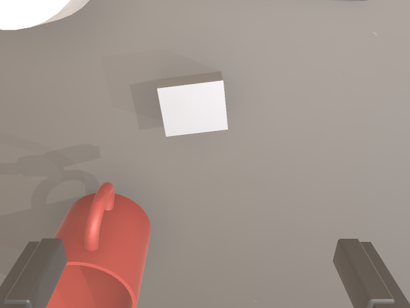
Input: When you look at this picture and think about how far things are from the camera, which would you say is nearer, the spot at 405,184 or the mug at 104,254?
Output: The mug at 104,254 is nearer.
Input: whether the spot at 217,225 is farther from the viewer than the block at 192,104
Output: yes
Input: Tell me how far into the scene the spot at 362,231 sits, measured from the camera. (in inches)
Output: Its depth is about 13.6 inches.
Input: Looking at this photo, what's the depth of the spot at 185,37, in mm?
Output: Maybe 255 millimetres.
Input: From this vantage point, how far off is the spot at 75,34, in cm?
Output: Roughly 25.2 centimetres.
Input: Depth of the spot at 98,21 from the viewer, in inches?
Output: The depth is 9.8 inches.
